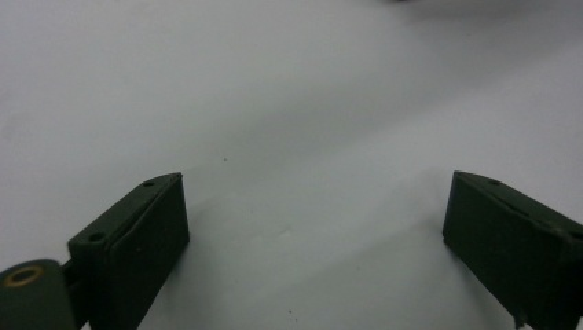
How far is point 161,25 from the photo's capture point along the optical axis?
0.495 ft

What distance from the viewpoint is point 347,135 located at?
11.7 cm

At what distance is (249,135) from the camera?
0.385 ft

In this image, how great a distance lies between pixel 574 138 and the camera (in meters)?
0.117

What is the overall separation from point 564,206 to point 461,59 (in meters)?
0.075

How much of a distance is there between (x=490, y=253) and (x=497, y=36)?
0.128 metres

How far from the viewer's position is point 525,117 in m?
0.122

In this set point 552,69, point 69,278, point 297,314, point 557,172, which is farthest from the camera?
point 552,69

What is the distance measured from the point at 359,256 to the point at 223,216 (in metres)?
0.047

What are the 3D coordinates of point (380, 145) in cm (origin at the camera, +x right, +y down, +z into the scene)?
(3.5, -0.8, 11.5)

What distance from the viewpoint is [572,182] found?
0.108 metres

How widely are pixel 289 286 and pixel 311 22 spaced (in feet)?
0.415

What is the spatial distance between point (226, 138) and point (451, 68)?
0.351 feet

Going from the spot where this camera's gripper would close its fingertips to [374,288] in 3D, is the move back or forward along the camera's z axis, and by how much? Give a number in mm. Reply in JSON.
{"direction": "back", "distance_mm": 23}

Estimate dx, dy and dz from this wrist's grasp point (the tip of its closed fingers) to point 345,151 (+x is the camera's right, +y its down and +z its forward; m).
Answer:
(0.010, -0.011, 0.001)

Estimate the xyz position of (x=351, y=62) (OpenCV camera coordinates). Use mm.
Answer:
(28, -47, 138)

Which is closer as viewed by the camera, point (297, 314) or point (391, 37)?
point (297, 314)

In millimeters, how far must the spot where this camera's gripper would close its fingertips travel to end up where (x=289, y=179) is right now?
12

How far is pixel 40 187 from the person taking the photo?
0.106 m

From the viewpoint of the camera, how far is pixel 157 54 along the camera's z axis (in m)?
0.140

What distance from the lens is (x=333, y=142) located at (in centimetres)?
11.6

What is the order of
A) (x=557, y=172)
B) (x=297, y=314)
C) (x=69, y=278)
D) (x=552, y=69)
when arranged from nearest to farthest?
(x=69, y=278) < (x=297, y=314) < (x=557, y=172) < (x=552, y=69)

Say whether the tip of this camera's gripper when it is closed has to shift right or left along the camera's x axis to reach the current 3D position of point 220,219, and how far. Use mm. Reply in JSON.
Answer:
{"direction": "left", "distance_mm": 34}

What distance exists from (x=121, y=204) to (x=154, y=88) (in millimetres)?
76

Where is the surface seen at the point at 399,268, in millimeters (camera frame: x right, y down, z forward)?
(34, 33, 93)

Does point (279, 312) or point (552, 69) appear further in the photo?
point (552, 69)

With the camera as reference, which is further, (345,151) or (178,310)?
(345,151)
